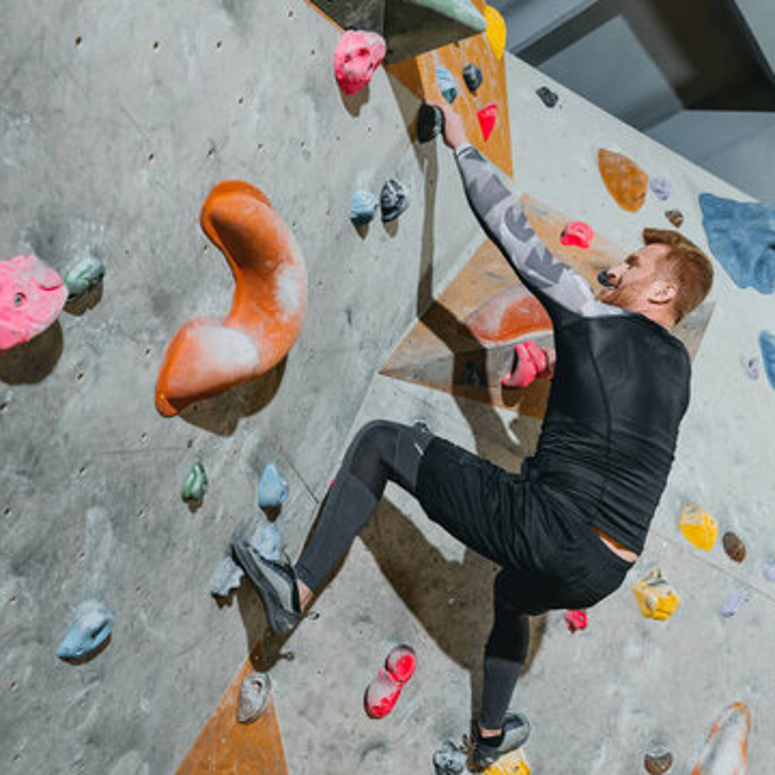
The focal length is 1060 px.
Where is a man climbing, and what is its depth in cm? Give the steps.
Position in the image: (569, 459)
Edge pixels: (472, 763), (653, 233)
Size in the image = √((653 - 472)² + (763 - 233)²) = 560 px
Real size ≈ 140.7 cm
Distance from the camera = focal length · real size / size in the image = 1060 · 140.7 / 560 = 266.3 cm
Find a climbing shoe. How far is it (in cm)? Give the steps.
Position in the image: (270, 586)
Edge pixels: (240, 539), (296, 625)
Size in the image = √((296 - 240)² + (625 - 539)²) = 103 px
Real size ≈ 26.4 cm
Distance from the camera = focal length · real size / size in the image = 1060 · 26.4 / 103 = 271.7 cm
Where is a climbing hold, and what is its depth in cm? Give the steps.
Position in the image: (250, 308)
Edge pixels: (173, 414), (268, 199)
Size in the image = √((268 - 173)² + (414 - 199)²) = 235 px
Real size ≈ 56.1 cm
Distance from the camera = focal length · real size / size in the image = 1060 · 56.1 / 235 = 253.0 cm
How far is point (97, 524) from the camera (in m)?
2.368
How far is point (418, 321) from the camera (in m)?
3.448
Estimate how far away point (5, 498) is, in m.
2.139
